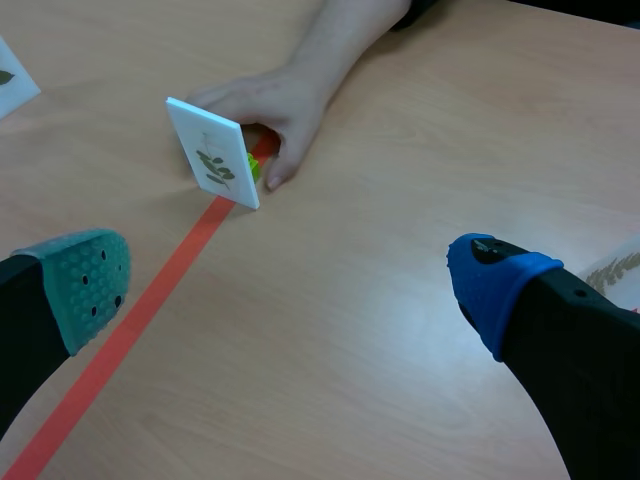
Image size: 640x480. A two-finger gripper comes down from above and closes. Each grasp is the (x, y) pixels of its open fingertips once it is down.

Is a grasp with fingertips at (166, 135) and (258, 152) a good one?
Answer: Yes

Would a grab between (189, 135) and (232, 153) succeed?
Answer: No

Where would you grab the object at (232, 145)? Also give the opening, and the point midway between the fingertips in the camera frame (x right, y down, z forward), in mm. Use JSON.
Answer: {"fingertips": [[165, 127], [261, 159]], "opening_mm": 87, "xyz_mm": [-89, -74, 303]}

